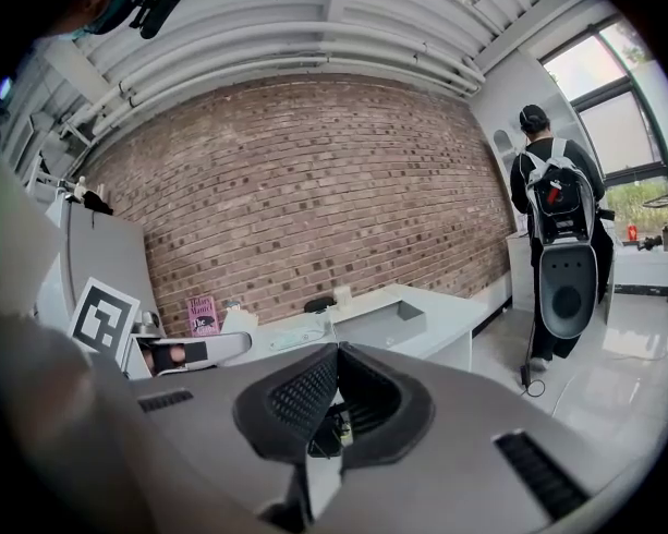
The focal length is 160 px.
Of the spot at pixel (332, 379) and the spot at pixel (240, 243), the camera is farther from the spot at pixel (240, 243).
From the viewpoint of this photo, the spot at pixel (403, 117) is 1029 mm away.
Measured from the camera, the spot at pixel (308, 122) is 881 mm away.
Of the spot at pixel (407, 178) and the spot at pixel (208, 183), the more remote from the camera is the spot at pixel (407, 178).
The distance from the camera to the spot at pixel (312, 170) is 894 mm.
